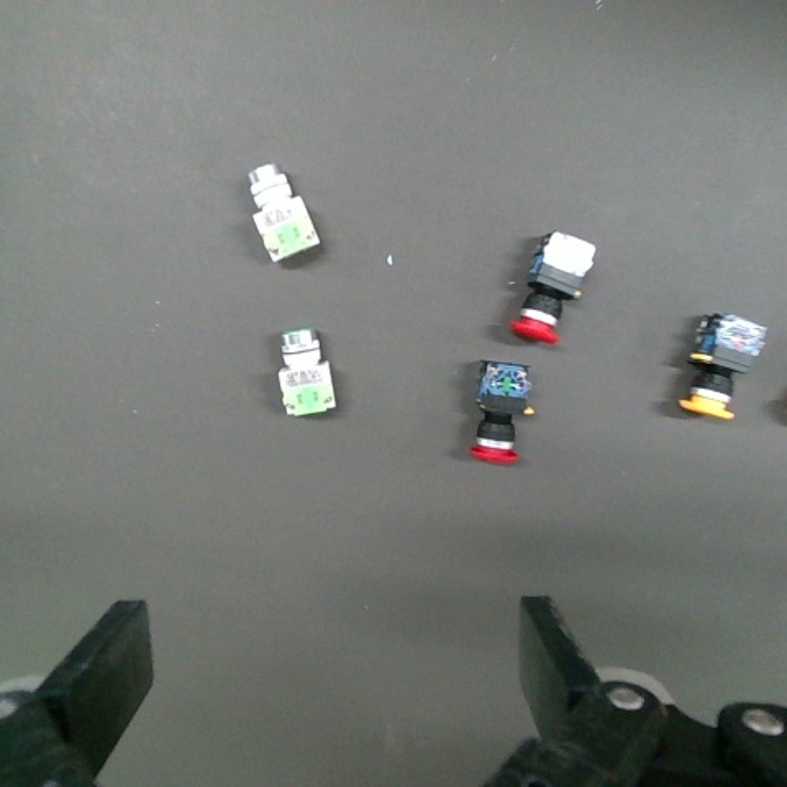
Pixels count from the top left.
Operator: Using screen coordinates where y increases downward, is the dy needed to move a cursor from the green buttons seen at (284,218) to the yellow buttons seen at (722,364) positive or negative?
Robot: positive
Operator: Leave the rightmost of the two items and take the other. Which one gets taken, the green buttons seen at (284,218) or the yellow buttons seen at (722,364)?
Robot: the green buttons
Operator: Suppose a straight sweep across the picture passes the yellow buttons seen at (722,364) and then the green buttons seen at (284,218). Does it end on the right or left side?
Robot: left
